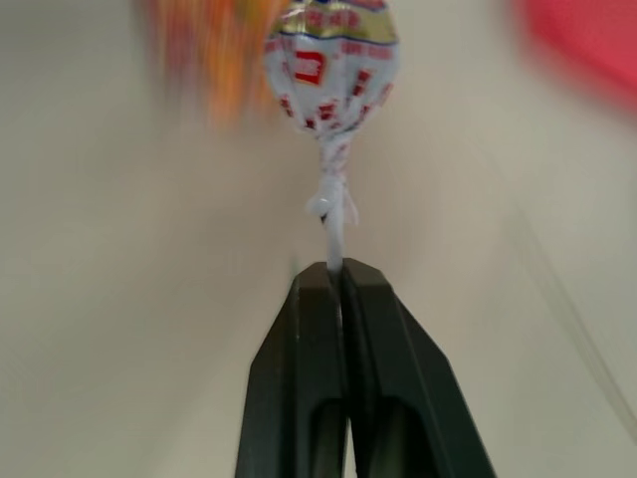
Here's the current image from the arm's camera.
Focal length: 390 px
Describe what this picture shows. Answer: A dark gripper holds a wrapped lollipop by its stick above a pale surface, with blurry orange and red objects in the background.
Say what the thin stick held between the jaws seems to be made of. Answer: White paper or plastic
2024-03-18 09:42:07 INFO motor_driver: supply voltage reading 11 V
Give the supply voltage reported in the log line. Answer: 11 V
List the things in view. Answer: Wrapped lollipop, dark gripper jaws, pale surface, blurry orange and red objects
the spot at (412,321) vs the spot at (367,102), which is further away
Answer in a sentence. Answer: The spot at (367,102) is further away.
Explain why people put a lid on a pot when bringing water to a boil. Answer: A lid traps heat and steam, so the water boils faster.
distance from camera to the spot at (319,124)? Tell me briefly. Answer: About 11.0 centimetres.
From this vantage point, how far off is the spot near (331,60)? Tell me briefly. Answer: Close to 10.3 centimetres.
